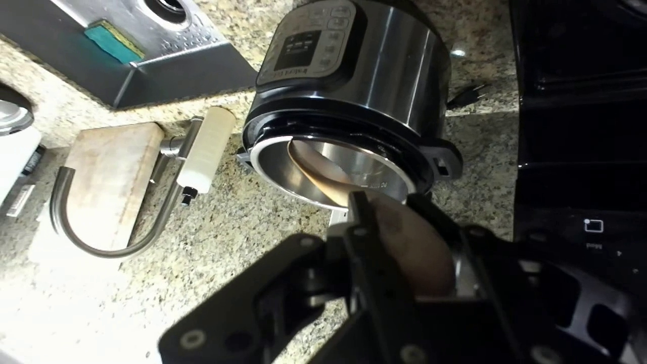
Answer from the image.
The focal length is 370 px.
Input: Check whether point (417, 281) lies at a greater depth than the cooker at (394, 65). True or false?
Output: false
Input: Could you check which is nearer to the camera, point (451, 23) or point (155, 96)?
Output: point (451, 23)
Input: Give me the depth of point (64, 74).
Output: 0.82 m
Input: Judging by depth only, is point (264, 39) nearer to the viewer than point (442, 83)? True or false?
Output: false
Input: how far apart point (442, 83) and the cooker at (394, 65)
Output: 0.09 m
